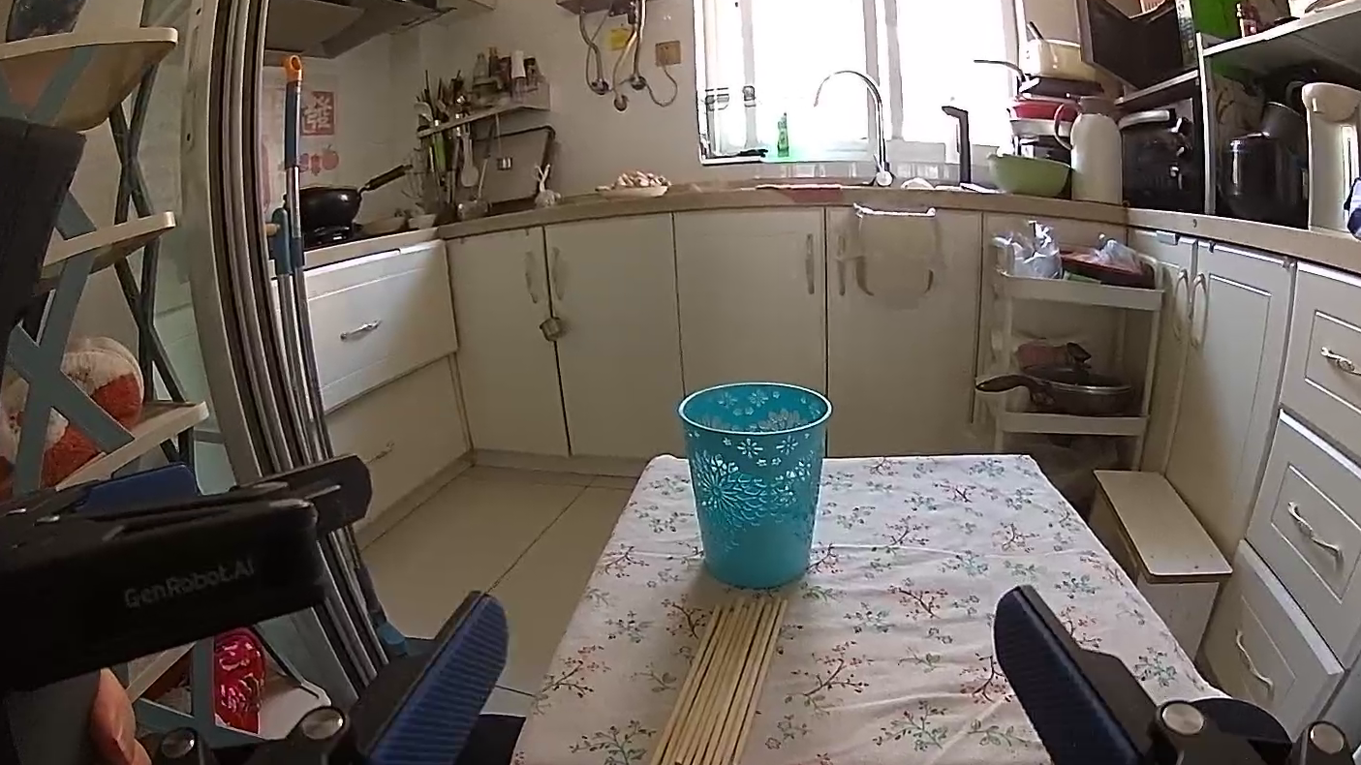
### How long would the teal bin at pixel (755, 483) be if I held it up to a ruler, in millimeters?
196 mm.

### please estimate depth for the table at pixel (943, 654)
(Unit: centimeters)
42.5 cm.

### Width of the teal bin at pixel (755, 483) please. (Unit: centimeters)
11.1 cm.

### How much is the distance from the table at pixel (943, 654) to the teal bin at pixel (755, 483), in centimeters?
20.4 cm.

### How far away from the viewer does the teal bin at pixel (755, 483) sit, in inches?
18.9 in.

